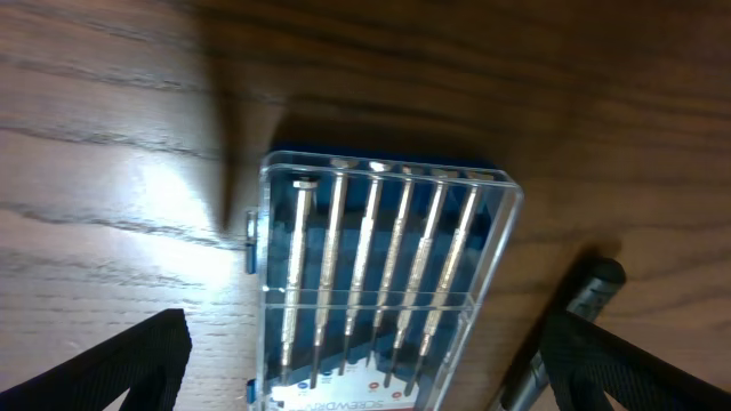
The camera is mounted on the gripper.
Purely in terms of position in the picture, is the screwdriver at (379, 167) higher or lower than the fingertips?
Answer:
Higher
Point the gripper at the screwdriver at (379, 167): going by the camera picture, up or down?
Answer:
Up
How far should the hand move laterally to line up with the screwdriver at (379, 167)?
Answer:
Right 0.5 cm
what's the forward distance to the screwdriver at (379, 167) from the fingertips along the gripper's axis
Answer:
~2.3 cm
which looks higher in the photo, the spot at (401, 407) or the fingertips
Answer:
The fingertips
